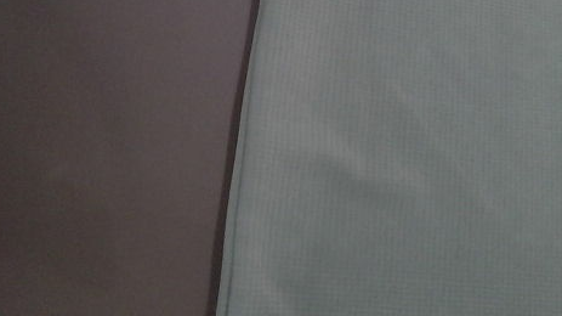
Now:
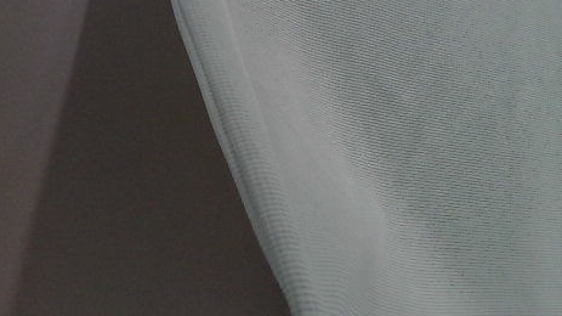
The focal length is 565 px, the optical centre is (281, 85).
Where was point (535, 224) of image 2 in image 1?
out of view
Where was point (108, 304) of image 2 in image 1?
out of view
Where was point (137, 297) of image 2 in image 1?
out of view
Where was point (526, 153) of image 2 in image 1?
out of view
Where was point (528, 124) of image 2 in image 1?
out of view
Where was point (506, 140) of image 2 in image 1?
out of view
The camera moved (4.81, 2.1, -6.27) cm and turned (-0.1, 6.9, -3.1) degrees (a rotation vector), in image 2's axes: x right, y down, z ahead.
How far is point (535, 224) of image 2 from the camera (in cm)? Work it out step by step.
In image 1: out of view, so can't triangulate
Depth by eye ≈ 37.7 cm
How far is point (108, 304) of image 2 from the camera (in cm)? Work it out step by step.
In image 1: out of view, so can't triangulate
Depth by eye ≈ 26.4 cm
